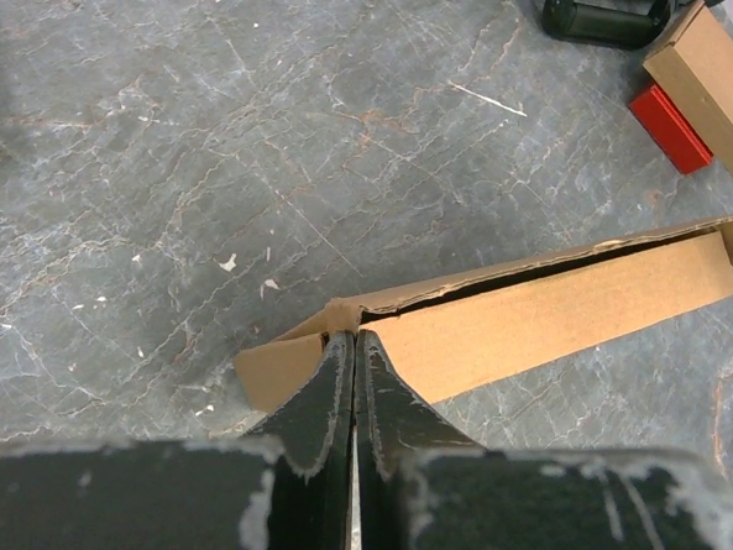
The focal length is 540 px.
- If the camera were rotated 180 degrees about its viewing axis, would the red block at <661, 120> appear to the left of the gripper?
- yes
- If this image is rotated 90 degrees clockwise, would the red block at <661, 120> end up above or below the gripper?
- below
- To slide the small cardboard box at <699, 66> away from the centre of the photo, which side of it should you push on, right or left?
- left
